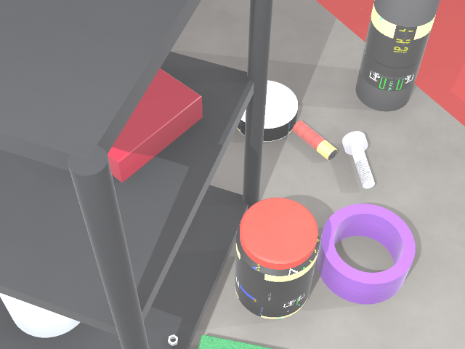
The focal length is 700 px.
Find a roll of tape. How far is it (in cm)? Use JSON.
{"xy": [376, 230], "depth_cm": 81.3}
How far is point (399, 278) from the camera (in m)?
0.748
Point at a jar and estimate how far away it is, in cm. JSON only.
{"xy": [275, 257], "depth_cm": 67.2}
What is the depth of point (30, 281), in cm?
54.1
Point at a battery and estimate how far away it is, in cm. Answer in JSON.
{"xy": [314, 140], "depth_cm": 89.8}
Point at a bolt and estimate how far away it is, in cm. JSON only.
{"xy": [357, 149], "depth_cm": 88.2}
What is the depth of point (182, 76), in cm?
67.5
